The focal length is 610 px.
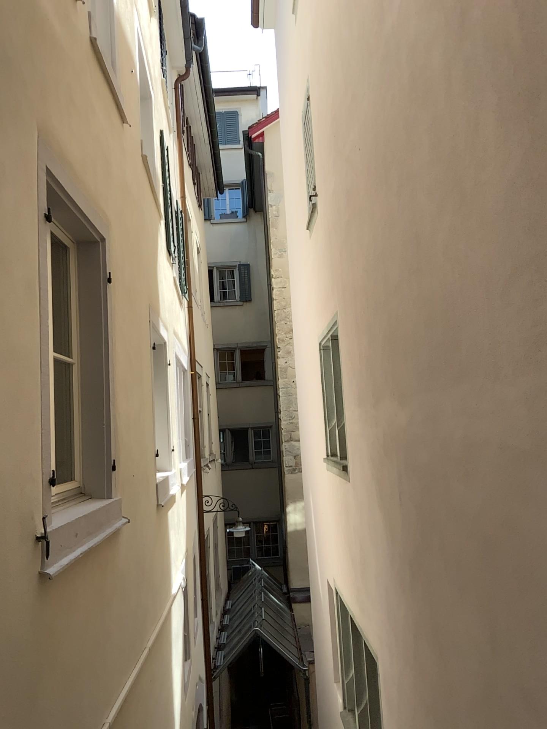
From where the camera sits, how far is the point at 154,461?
16.1ft

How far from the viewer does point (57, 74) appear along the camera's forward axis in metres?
2.75

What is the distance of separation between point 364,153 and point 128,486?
8.60 ft

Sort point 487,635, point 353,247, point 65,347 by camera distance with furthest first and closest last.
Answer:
point 353,247 → point 65,347 → point 487,635

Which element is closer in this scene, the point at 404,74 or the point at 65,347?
the point at 404,74

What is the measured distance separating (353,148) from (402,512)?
245cm

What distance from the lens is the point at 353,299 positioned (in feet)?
14.8

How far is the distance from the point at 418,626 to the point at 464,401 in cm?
144

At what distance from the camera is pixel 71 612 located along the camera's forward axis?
2590 millimetres

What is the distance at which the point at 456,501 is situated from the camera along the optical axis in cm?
246

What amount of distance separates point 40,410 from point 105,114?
7.39ft

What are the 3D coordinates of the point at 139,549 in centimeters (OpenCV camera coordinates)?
(-91, 126, 409)

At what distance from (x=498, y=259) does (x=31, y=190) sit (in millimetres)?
1711

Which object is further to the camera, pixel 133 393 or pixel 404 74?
pixel 133 393

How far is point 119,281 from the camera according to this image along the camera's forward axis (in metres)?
3.95

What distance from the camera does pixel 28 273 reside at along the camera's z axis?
227 cm

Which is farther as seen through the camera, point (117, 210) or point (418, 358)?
point (117, 210)

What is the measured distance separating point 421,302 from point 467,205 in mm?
709

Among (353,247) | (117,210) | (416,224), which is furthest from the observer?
(353,247)

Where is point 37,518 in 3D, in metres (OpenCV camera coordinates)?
(-0.88, 0.58, 2.25)

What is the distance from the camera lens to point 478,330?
212cm

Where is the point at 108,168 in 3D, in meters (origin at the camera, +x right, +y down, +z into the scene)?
(-1.03, -1.20, 3.75)

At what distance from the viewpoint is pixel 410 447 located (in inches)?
124
